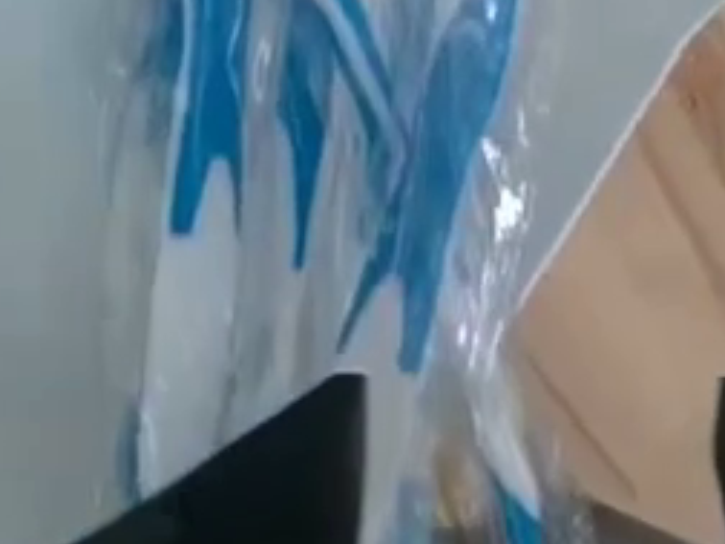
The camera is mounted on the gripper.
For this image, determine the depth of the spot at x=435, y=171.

13.3 cm or so.

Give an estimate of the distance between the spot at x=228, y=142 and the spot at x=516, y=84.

Straight line: 4.3 cm.

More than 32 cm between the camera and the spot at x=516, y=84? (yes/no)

No

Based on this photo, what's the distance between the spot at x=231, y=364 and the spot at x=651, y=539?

13.7 cm or so.

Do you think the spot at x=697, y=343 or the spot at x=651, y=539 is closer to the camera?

That's the spot at x=651, y=539.

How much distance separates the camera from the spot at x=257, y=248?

Roughly 14.3 cm.

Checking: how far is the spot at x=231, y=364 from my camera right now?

14.6 cm, roughly.

